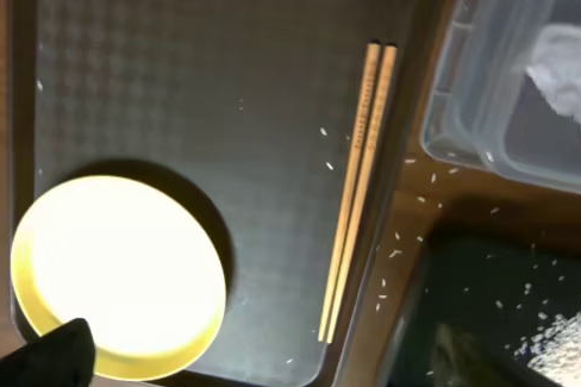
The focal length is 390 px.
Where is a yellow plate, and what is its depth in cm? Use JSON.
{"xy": [117, 266], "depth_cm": 33.5}
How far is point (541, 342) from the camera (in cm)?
31.8
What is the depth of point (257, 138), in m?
0.30
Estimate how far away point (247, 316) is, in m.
0.34
